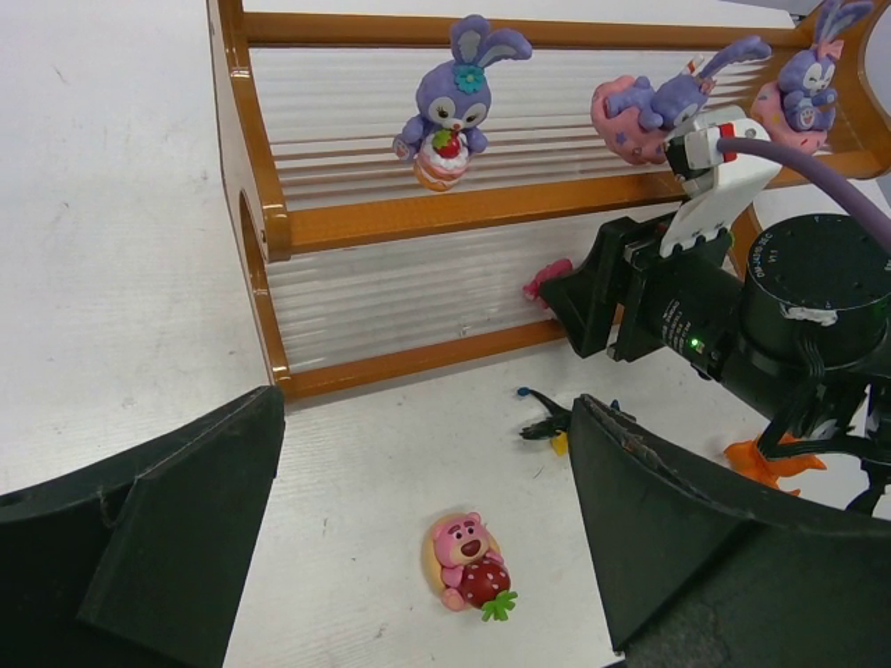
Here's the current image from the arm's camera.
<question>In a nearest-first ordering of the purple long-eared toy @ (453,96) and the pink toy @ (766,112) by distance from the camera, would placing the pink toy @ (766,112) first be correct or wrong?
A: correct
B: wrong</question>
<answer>B</answer>
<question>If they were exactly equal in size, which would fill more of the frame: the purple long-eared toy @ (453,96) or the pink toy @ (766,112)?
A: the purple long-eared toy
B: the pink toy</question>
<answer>A</answer>
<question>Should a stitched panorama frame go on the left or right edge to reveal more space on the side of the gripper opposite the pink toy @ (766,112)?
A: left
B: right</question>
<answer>A</answer>
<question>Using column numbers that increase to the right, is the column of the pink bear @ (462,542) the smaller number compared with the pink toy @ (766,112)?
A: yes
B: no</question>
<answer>A</answer>
